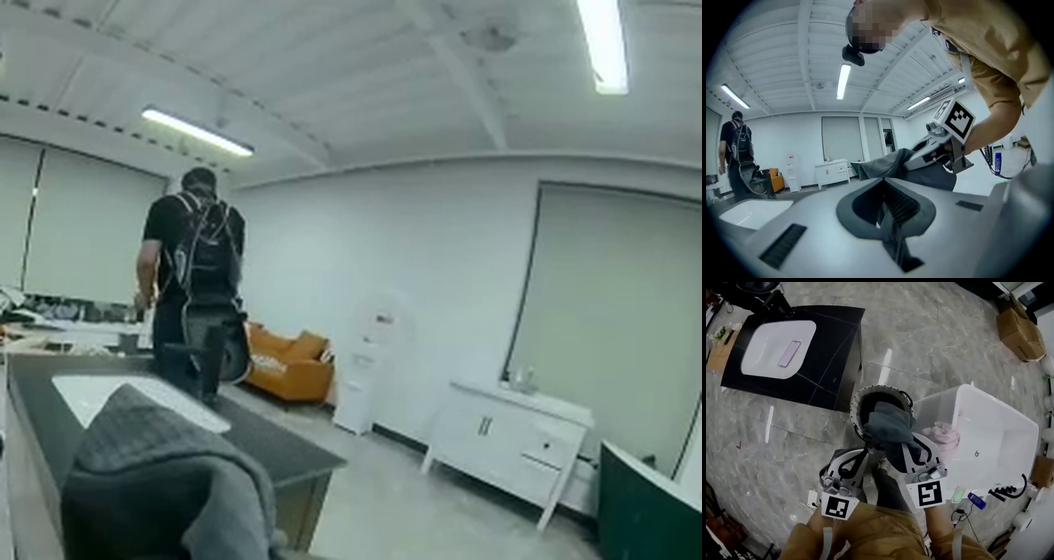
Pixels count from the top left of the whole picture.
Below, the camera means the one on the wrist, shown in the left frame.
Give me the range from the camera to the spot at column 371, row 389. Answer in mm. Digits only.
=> 3326
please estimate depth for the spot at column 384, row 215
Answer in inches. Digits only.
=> 159.6
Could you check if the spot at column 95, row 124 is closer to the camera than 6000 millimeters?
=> yes
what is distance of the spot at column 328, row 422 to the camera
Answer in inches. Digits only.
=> 131.1
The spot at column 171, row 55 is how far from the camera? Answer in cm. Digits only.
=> 269.0
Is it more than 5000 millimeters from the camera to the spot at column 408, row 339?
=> no
